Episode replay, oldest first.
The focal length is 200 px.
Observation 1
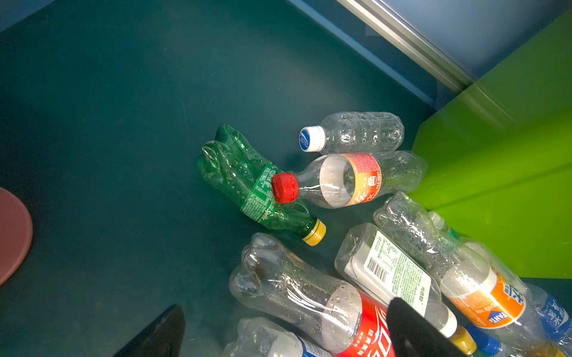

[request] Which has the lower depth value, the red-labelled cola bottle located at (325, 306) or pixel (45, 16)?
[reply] red-labelled cola bottle located at (325, 306)
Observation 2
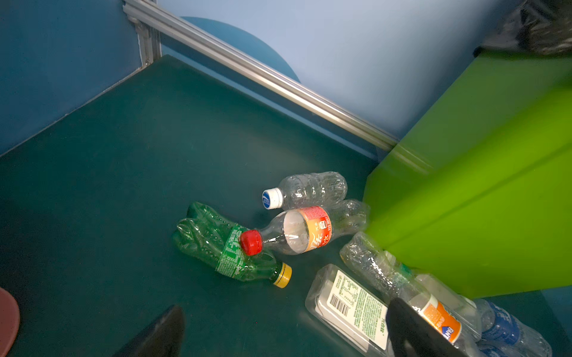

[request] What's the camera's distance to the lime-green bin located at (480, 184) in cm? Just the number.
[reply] 22.5
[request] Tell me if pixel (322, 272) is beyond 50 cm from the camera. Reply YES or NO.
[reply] NO
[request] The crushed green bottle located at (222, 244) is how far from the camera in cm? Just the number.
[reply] 23.1
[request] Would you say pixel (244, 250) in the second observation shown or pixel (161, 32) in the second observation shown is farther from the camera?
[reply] pixel (161, 32) in the second observation shown
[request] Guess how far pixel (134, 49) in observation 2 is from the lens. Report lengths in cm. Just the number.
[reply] 42.5
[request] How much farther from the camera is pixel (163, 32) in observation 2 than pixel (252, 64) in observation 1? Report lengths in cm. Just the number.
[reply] 10.0
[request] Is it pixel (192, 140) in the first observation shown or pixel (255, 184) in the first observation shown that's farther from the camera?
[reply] pixel (192, 140) in the first observation shown
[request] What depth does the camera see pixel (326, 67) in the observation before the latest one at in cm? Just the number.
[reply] 36.1
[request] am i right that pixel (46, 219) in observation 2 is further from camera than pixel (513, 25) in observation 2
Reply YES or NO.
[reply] NO
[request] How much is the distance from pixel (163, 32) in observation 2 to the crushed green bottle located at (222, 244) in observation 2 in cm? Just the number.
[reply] 42.5
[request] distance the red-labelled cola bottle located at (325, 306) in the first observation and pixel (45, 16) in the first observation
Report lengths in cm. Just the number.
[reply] 40.0
